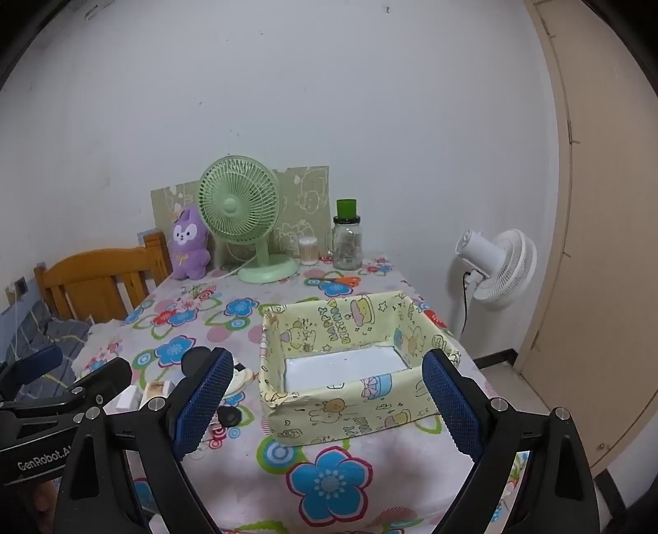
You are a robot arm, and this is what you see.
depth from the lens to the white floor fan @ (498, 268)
66.0 centimetres from the camera.

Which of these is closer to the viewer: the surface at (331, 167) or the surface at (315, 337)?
Pretty sure it's the surface at (315, 337).

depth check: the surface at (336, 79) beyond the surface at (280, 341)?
yes

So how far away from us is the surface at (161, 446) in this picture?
The camera is 4.8 centimetres from the surface at (161, 446).

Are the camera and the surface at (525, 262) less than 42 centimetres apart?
no

